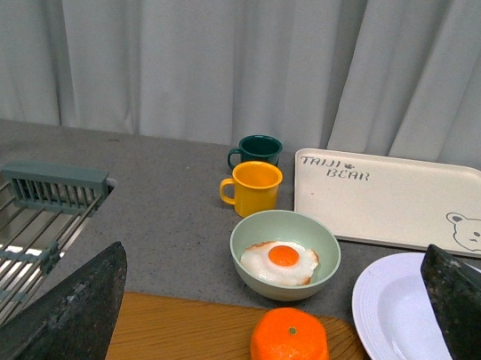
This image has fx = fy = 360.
Question: the plate near column 389, row 319 less than 160 millimeters from the end effector fingertips
(yes/no)
Answer: No

